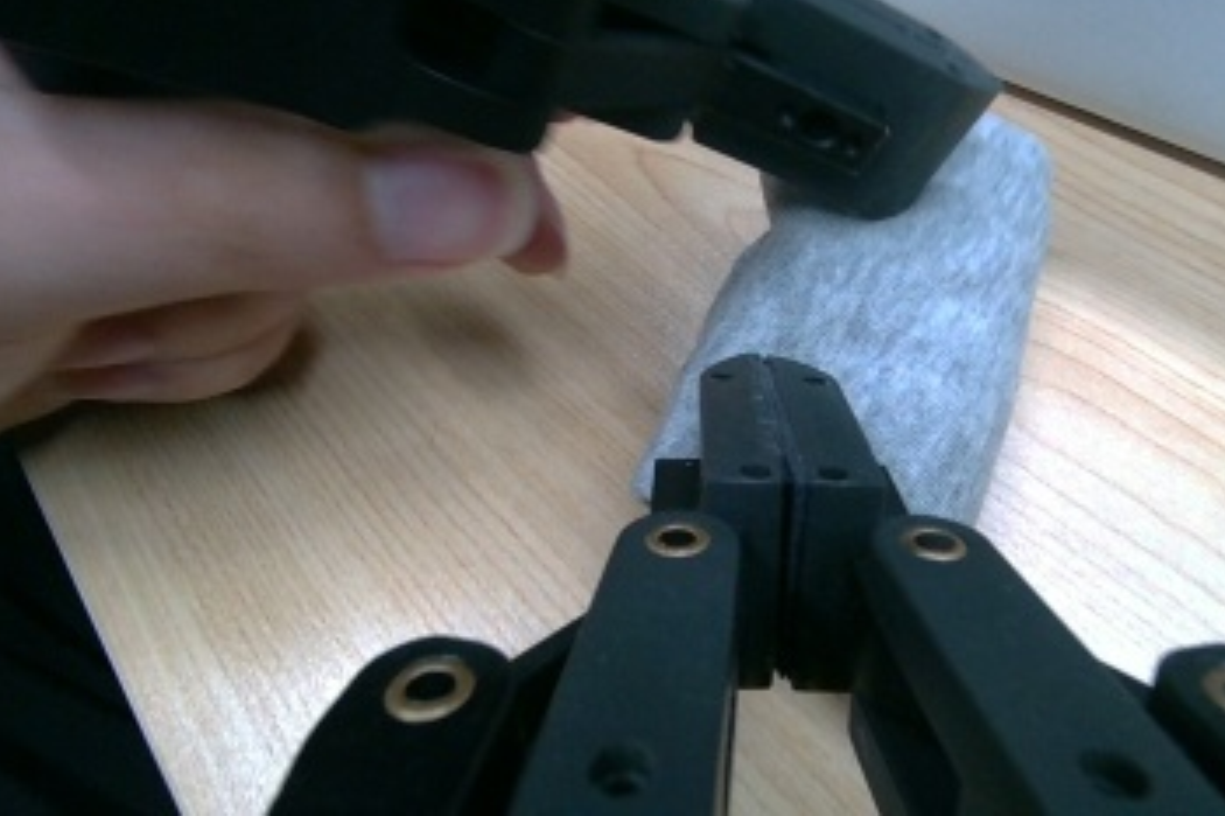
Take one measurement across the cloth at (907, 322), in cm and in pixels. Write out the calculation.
Actual size ≈ 4.3 cm
Edge pixels: (727, 286), (1022, 345)
Size in the image = √((1022 - 727)² + (345 - 286)²) = 301 px
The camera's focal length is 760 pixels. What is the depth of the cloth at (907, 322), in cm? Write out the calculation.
Depth = focal length × actual size / size in the image = 760 × 4.3 / 301 = 10.9 cm
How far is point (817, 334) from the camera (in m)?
0.10
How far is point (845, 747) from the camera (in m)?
0.10
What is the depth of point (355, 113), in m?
0.07
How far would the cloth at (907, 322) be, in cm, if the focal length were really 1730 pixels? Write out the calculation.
Depth = focal length × actual size / size in the image = 1730 × 4.3 / 301 = 24.7 cm
